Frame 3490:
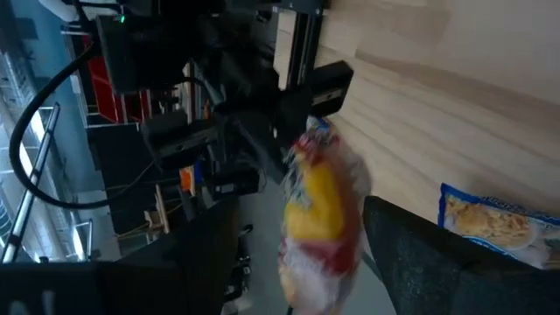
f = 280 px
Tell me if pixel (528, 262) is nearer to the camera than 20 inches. Yes
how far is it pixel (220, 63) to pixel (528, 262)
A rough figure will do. 14 inches
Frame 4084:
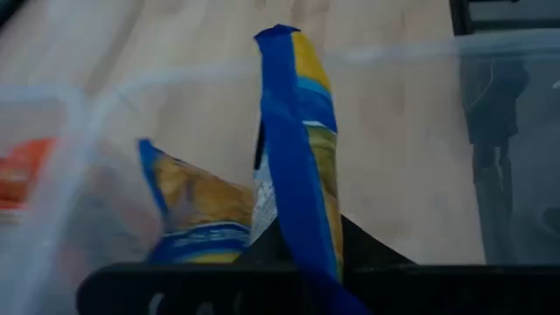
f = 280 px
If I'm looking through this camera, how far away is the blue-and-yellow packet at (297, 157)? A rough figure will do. 3 inches
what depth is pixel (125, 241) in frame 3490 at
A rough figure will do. 173 inches
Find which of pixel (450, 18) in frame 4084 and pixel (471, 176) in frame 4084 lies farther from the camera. Pixel (450, 18) in frame 4084
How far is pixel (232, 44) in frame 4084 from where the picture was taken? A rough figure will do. 15 inches
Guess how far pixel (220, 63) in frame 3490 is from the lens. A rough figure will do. 9 inches
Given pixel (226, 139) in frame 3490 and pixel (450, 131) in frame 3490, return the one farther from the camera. Pixel (450, 131) in frame 3490
